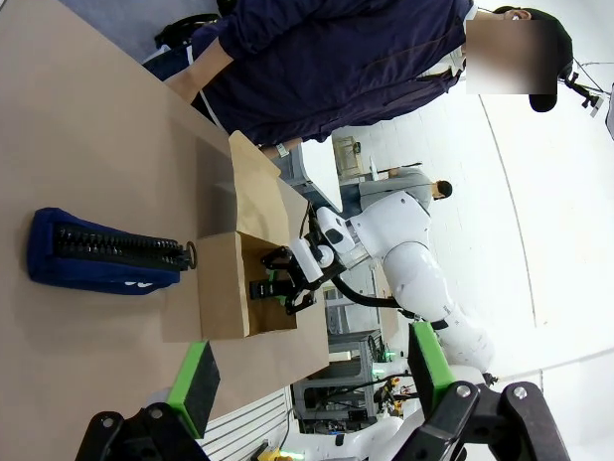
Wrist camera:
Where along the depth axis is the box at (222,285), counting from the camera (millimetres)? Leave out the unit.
590
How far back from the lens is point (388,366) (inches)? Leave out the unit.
108
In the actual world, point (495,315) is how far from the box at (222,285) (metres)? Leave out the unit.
4.08
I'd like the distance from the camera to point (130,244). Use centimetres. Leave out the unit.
35
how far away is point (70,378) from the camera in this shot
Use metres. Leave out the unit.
0.32
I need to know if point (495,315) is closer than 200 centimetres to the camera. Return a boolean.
False
